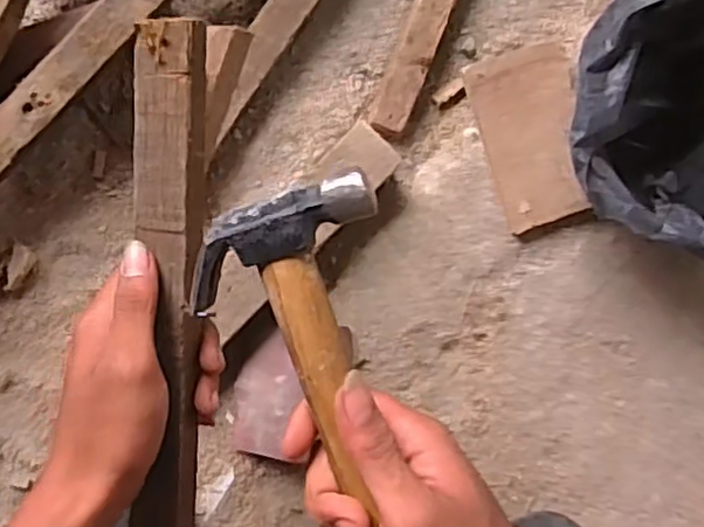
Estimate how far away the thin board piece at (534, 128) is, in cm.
54.9
